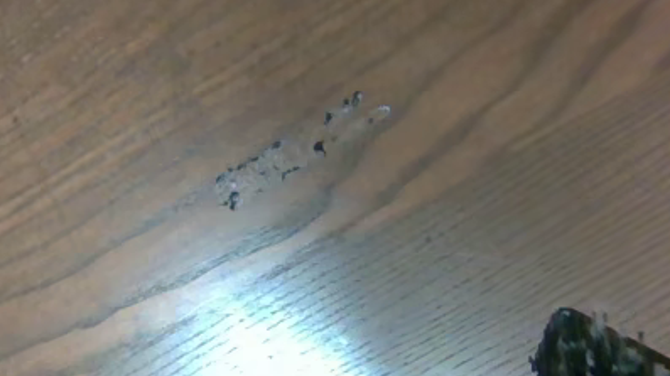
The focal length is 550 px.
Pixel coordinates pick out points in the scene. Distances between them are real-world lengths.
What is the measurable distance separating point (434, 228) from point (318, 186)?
0.06 m

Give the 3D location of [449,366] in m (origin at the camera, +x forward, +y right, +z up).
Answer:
(0.266, 0.052, -0.083)

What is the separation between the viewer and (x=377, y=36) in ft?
0.74

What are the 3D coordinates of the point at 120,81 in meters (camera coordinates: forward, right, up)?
(0.214, -0.088, 0.044)

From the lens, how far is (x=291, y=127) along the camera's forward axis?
0.23m

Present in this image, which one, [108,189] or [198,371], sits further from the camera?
[198,371]

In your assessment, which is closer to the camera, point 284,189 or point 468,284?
point 284,189

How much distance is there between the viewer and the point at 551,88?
0.24 metres

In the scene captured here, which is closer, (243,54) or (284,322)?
(243,54)

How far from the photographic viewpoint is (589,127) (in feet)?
0.82

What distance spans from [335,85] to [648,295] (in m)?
0.17

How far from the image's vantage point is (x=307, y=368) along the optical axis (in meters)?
0.26

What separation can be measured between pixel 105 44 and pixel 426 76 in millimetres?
132

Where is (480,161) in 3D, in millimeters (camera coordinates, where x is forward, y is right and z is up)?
(246, 61, 12)

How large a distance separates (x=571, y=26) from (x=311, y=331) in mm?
170

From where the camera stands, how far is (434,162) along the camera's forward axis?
0.24 metres

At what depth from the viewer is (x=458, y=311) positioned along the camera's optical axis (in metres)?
0.26

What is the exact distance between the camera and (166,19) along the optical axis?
0.21m

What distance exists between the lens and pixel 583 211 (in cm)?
25.8

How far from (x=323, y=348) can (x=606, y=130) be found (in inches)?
6.11

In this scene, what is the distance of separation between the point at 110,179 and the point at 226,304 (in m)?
0.08
